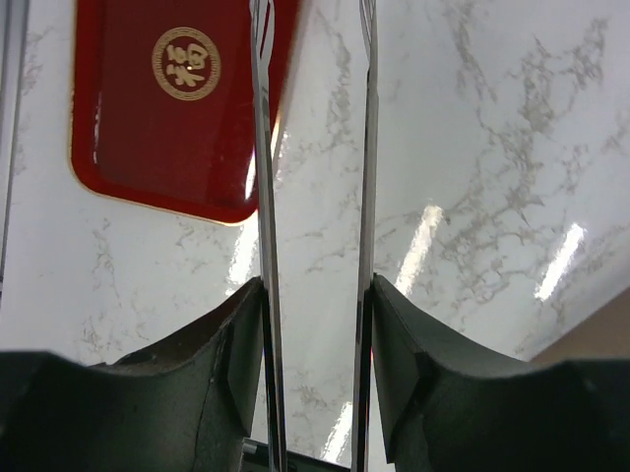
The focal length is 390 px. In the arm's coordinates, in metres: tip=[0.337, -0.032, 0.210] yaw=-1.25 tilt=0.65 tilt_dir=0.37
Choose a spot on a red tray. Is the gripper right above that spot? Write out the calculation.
Red tray: pixel (162, 110)
Going straight down, the gripper lands at: (327, 206)
Offset right in the image ≈ -0.138 m
Offset up in the image ≈ 0.083 m
Image right, in the arm's axes = (cos(yaw), sin(yaw)) = (cos(-1.25), sin(-1.25)) = (0.315, -0.949)
Image up, in the arm's axes = (-sin(yaw), cos(yaw)) = (0.949, 0.315)
Move = offset right × image right + offset up × image up = -0.138 × (0.315, -0.949) + 0.083 × (0.949, 0.315) = (0.035, 0.157) m
Target = tip + move = (0.337, -0.032) + (0.035, 0.157) = (0.372, 0.125) m
Distance to move = √(0.035² + 0.157²) = 0.161 m
Lined up (within 0.02 m)? 0.161 ≥ 0.02, so no
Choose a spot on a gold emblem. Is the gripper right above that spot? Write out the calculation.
Gold emblem: pixel (187, 59)
Going straight down, the gripper lands at: (327, 206)
Offset right in the image ≈ -0.112 m
Offset up in the image ≈ 0.122 m
Image right, in the arm's axes = (cos(yaw), sin(yaw)) = (cos(-1.25), sin(-1.25)) = (0.315, -0.949)
Image up, in the arm's axes = (-sin(yaw), cos(yaw)) = (0.949, 0.315)
Move = offset right × image right + offset up × image up = -0.112 × (0.315, -0.949) + 0.122 × (0.949, 0.315) = (0.080, 0.145) m
Target = tip + move = (0.337, -0.032) + (0.080, 0.145) = (0.417, 0.113) m
Distance to move = √(0.080² + 0.145²) = 0.166 m
Lined up (within 0.02 m)? 0.166 ≥ 0.02, so no
